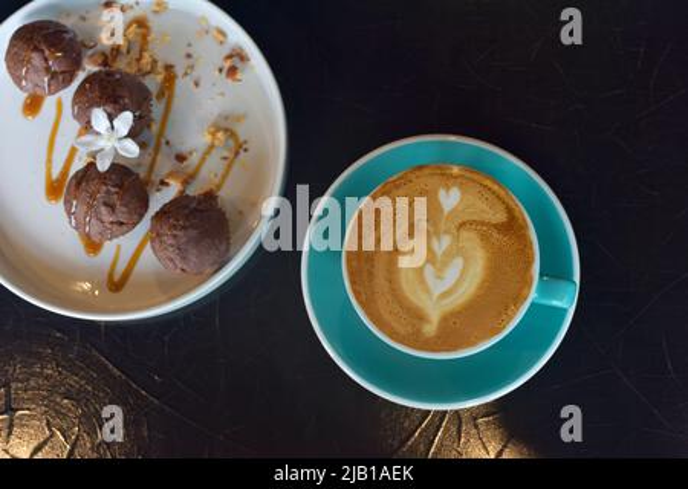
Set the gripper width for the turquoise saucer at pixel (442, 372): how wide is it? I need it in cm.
14.6 cm
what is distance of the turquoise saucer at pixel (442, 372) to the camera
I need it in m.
0.556 m
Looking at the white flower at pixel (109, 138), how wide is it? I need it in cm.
3.2 cm
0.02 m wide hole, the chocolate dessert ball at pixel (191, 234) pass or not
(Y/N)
N
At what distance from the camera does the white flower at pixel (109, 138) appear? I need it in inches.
23.3 in
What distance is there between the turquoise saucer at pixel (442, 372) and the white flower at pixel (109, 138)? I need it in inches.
8.9 in
